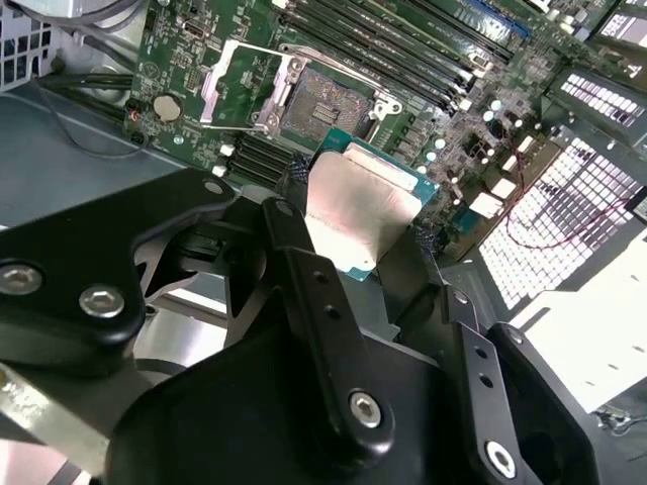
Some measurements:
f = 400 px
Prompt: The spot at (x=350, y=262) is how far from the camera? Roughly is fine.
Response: Relative to the camera, the spot at (x=350, y=262) sits at a depth of 16 centimetres.

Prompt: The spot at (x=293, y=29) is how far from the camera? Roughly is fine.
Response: Relative to the camera, the spot at (x=293, y=29) sits at a depth of 28 centimetres.

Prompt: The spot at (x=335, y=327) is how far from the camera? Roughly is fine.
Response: Relative to the camera, the spot at (x=335, y=327) sits at a depth of 7 centimetres.

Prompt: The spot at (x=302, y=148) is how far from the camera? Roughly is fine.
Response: Relative to the camera, the spot at (x=302, y=148) sits at a depth of 33 centimetres.

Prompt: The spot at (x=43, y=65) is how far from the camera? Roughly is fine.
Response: Relative to the camera, the spot at (x=43, y=65) sits at a depth of 30 centimetres.

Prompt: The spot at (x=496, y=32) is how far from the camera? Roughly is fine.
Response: Relative to the camera, the spot at (x=496, y=32) sits at a depth of 28 centimetres.

